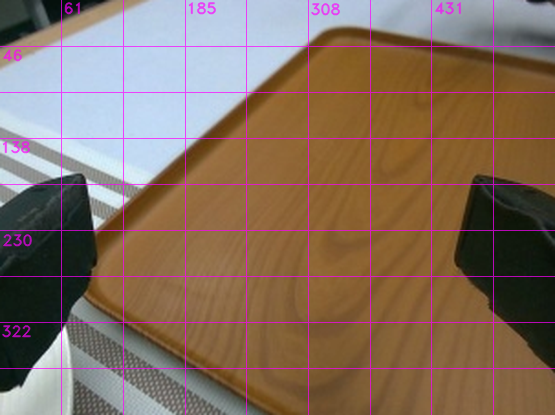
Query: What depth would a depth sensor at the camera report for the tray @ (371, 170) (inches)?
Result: About 10.9 in from the camera.
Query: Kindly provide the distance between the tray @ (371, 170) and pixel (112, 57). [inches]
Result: Close to 12.1 in.
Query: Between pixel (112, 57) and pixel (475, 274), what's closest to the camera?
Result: Pixel (475, 274) is closer.
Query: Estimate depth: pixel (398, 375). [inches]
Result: Depth: 6.9 in.
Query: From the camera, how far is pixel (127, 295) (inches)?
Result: Its depth is about 7.9 in.
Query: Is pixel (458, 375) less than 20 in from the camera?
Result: yes
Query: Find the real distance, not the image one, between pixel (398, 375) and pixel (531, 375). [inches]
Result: Estimated: 2.2 in.
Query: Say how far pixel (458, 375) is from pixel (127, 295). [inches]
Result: Approximately 6.3 in.
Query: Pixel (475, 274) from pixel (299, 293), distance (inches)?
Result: Approximately 4.9 in.
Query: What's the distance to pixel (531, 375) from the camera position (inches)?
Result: It's roughly 7.0 in from the lens.
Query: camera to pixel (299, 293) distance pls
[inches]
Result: About 8.1 in from the camera.
